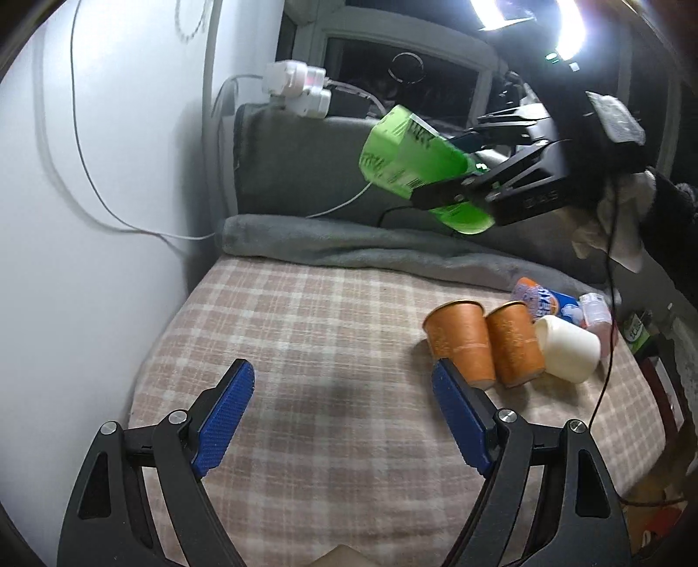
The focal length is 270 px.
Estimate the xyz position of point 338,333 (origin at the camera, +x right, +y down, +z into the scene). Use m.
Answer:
(-0.006, 0.047, 0.285)

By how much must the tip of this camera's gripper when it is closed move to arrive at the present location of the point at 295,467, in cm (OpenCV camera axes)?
(-3.8, 10.2, 4.1)

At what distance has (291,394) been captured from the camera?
0.222 meters

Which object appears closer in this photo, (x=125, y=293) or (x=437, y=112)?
(x=125, y=293)

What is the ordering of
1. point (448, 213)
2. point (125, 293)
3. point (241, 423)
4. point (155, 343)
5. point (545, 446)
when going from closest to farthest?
point (545, 446) < point (448, 213) < point (241, 423) < point (125, 293) < point (155, 343)

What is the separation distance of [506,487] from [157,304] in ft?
1.198

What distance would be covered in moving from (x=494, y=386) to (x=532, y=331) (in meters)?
0.074

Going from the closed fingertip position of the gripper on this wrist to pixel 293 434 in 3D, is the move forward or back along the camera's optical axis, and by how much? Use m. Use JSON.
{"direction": "forward", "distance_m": 0.064}

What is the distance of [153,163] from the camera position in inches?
8.64

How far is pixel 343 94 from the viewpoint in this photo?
0.924 ft

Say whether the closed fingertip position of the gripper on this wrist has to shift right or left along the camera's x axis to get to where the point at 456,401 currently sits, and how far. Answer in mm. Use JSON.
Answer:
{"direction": "right", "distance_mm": 41}

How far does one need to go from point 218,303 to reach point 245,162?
199 mm

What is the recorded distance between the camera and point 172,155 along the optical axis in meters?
0.250

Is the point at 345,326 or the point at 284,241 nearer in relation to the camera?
the point at 345,326

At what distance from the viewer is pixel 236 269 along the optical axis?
13.29 inches

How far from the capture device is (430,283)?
14.89 inches

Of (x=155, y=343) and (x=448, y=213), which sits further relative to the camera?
(x=155, y=343)

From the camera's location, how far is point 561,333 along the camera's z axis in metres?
0.239

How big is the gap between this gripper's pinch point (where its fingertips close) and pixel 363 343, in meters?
0.152

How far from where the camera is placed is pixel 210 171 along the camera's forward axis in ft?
1.114

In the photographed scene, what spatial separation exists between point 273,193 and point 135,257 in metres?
0.213

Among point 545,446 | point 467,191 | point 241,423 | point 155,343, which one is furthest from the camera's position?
point 155,343

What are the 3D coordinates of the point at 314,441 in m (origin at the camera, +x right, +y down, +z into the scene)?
(-0.024, 0.122, 0.192)

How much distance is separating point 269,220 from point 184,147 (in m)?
0.161

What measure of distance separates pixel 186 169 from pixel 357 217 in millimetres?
258

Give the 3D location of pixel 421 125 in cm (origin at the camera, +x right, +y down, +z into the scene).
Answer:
(4.4, -9.3, 12.7)

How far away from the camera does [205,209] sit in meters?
0.374
